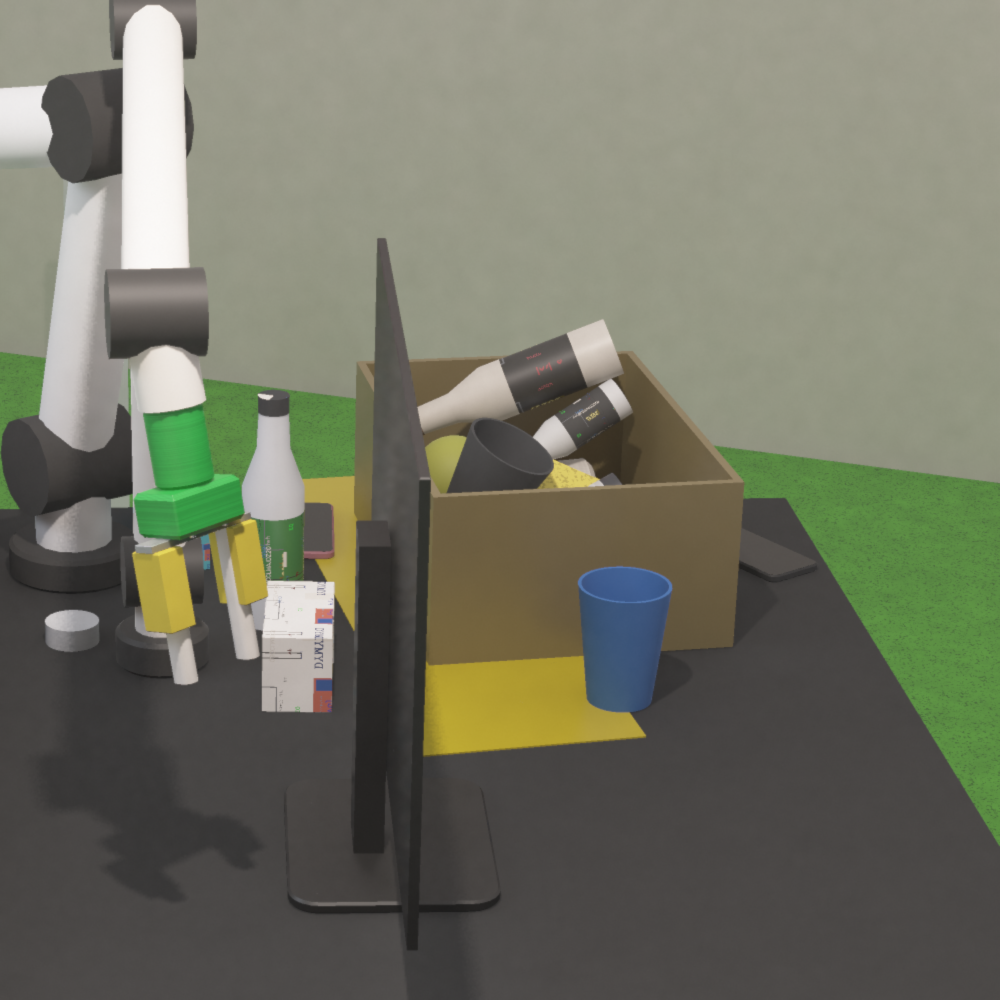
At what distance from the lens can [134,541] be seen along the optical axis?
2664 millimetres

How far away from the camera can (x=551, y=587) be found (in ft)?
8.944

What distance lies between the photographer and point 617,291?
596.0 cm

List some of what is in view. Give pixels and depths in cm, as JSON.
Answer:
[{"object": "cup", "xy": [622, 635], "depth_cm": 260.7}, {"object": "monitor", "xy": [390, 702], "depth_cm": 229.5}]

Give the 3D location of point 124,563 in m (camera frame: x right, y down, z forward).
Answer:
(-0.345, 0.058, 2.656)

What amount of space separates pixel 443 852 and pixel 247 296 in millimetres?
3942

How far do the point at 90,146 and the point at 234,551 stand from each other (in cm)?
57.8

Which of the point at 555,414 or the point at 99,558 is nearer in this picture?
the point at 99,558

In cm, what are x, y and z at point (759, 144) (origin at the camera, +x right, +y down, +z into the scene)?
(51.8, -71.0, 576.9)

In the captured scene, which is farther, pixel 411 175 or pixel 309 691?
pixel 411 175

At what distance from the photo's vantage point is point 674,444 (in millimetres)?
2926

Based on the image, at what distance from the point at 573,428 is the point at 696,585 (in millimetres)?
269

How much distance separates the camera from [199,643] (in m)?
2.688

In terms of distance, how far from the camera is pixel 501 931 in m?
2.265

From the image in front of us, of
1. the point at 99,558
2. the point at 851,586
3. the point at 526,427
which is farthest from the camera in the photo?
the point at 851,586

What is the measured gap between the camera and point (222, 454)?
5862mm

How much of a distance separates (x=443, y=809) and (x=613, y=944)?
0.243 m

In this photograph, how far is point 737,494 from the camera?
273.5 centimetres
